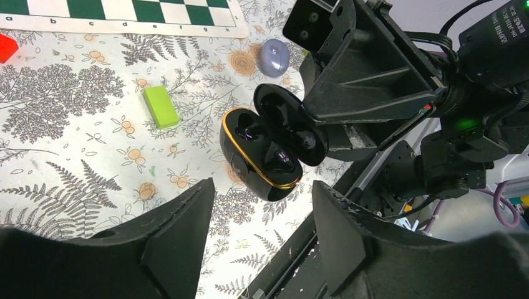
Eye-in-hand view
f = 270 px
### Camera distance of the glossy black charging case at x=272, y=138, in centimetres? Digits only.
14.0

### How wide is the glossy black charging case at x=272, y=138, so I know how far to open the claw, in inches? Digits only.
1.9

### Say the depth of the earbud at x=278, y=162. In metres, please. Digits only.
0.134

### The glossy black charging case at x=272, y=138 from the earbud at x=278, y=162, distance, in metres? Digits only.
0.014

